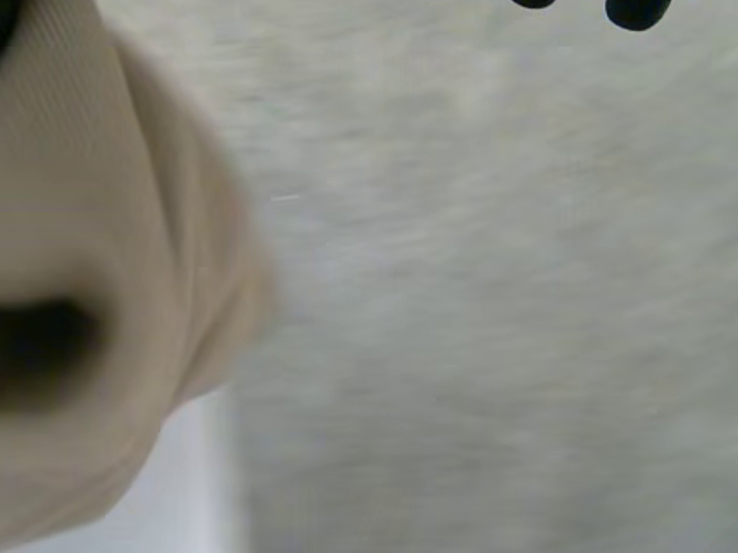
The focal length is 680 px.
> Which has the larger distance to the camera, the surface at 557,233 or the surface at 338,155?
The surface at 557,233.
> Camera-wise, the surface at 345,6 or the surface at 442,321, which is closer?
The surface at 345,6.
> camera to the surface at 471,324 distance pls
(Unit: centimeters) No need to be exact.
64 centimeters.
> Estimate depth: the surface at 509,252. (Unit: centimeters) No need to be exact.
62 centimeters.
